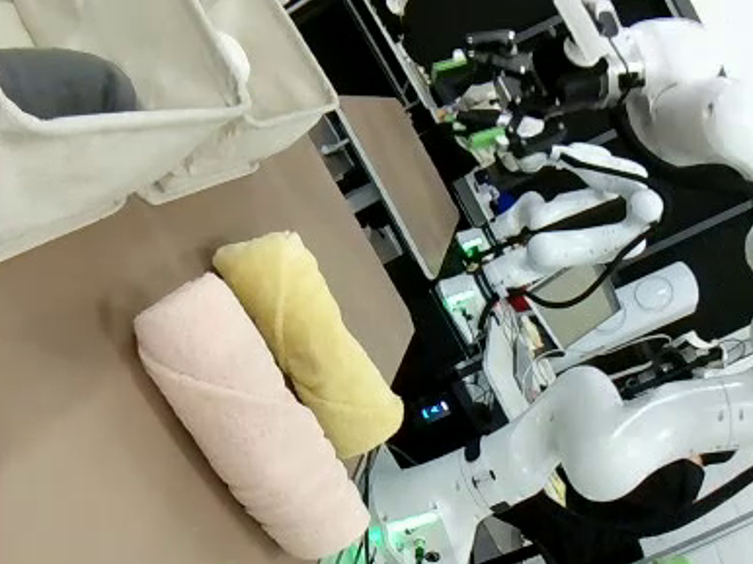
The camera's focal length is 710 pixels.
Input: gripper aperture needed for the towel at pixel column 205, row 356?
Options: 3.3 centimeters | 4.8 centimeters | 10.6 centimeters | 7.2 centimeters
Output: 7.2 centimeters
